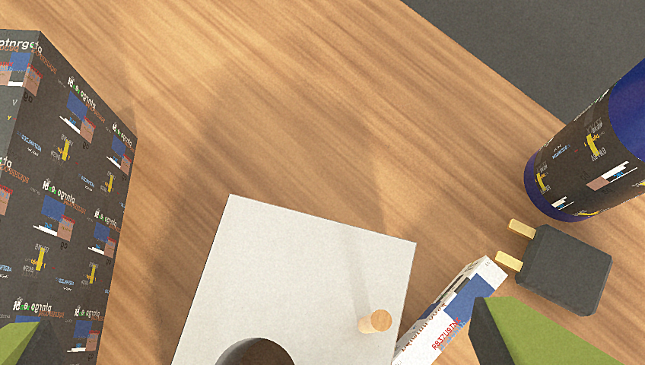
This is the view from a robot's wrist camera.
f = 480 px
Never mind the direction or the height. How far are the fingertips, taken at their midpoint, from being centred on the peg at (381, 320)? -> approximately 0.032 metres
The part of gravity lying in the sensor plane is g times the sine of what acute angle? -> approximately 18°
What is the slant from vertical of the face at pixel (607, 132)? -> approximately 0°
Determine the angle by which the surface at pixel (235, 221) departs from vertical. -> approximately 90°
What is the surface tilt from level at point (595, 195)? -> approximately 90°
